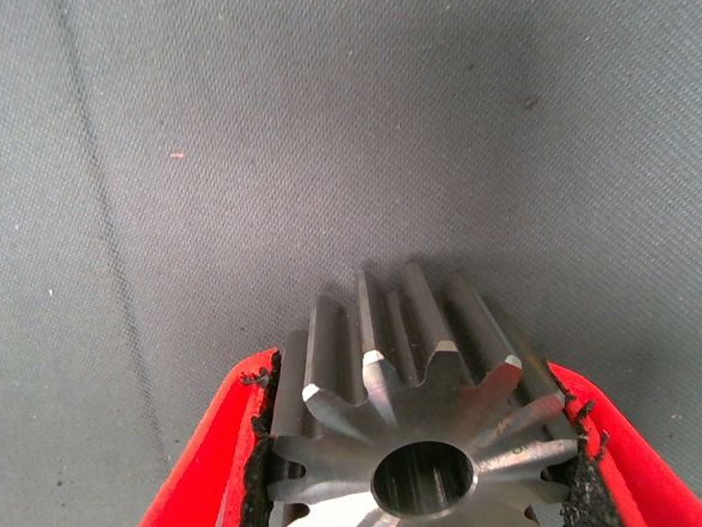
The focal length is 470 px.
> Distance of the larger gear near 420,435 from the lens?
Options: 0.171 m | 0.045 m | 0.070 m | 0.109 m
0.070 m
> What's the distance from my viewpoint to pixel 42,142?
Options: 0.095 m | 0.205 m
0.095 m
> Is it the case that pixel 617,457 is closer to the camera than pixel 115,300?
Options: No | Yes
Yes
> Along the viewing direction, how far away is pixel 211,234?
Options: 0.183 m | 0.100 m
0.100 m
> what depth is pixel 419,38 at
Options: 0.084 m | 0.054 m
0.084 m
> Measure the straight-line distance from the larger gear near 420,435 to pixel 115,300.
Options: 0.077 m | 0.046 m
0.077 m
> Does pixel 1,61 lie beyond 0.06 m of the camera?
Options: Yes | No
Yes
